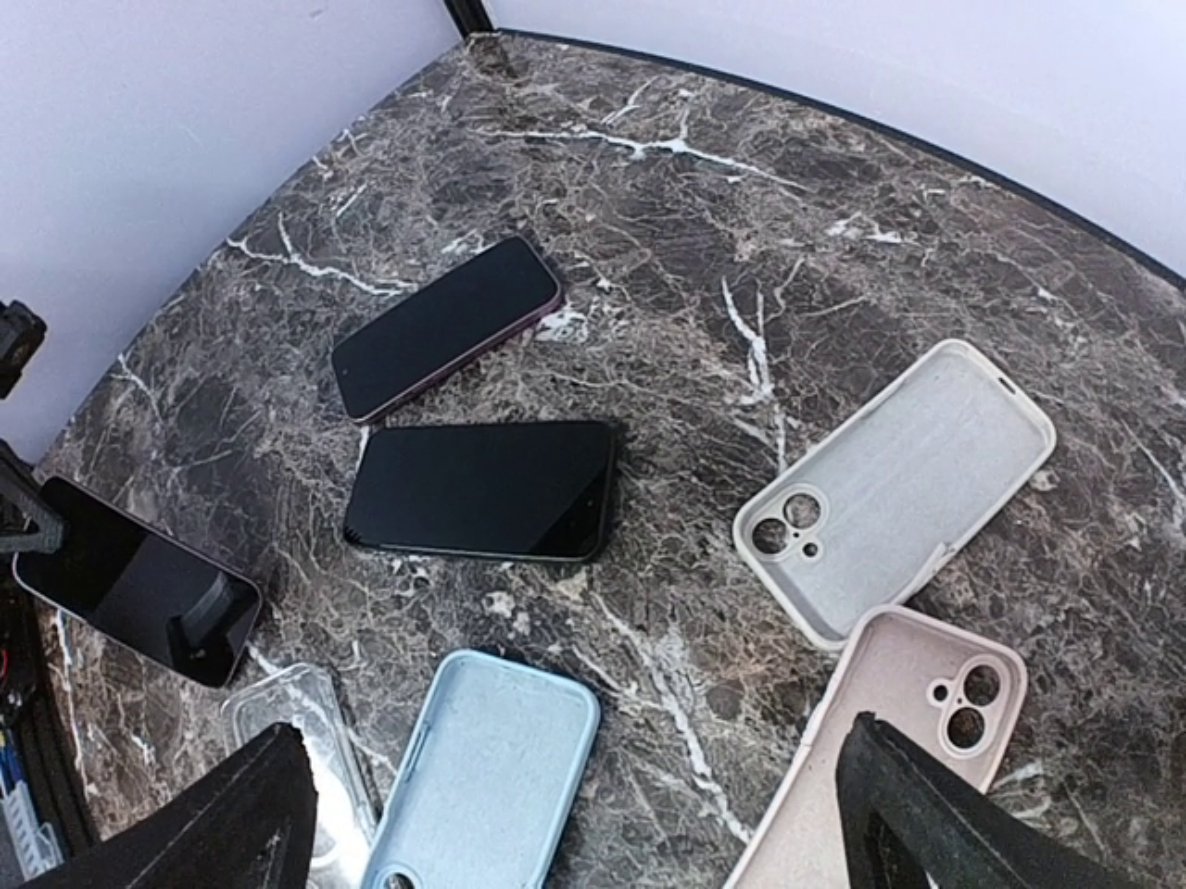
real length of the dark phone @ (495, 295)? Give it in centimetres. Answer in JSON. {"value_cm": 14.5}
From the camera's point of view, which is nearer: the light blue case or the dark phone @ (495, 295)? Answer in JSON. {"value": "light blue case"}
